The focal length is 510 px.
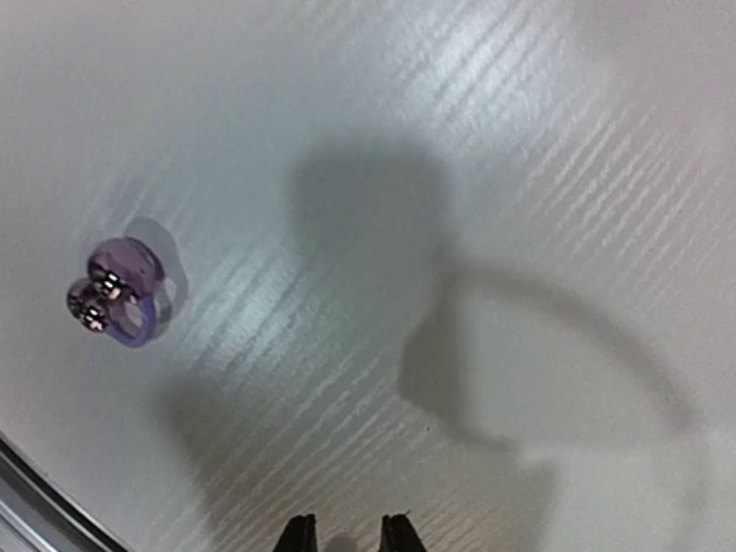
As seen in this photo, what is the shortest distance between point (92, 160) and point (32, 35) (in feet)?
0.15

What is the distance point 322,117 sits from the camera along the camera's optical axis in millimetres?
113

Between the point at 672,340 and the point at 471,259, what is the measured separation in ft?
0.20

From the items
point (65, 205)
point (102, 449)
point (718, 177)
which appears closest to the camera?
point (718, 177)

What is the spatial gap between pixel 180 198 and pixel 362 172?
0.153 ft

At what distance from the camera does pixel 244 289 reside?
0.13m

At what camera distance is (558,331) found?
4.74 inches

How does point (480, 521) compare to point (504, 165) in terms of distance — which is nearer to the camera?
point (504, 165)

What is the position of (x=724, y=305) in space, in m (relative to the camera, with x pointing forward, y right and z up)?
(0.114, 0.095, -0.008)

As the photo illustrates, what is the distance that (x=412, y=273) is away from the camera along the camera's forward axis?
4.75 inches

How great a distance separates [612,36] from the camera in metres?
0.10

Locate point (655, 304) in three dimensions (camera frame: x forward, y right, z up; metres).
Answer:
(0.116, 0.073, -0.007)

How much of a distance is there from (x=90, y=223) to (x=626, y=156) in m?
0.14

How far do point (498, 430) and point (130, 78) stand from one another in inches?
5.27

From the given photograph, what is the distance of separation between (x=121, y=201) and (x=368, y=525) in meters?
0.12

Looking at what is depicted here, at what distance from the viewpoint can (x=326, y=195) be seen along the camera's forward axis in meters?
0.12

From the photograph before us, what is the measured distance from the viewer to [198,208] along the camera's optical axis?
0.402 ft

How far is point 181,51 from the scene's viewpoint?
11.2 centimetres

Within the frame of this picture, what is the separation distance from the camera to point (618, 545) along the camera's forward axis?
13.7cm

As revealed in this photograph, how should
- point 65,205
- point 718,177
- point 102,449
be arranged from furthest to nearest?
point 102,449, point 65,205, point 718,177

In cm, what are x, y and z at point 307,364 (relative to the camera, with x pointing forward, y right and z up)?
(13.0, -1.6, -2.3)

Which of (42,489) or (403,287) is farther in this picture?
(42,489)

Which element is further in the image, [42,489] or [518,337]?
[42,489]
